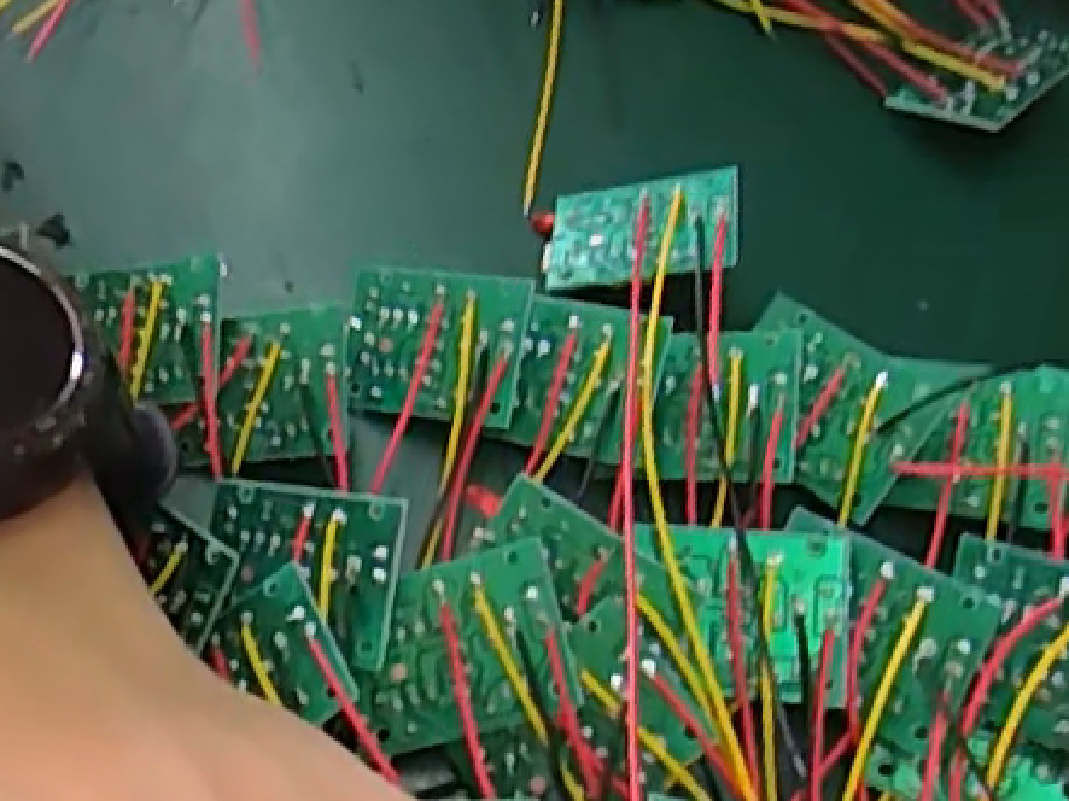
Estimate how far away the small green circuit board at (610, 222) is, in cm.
25.4
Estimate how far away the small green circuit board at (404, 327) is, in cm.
24.0
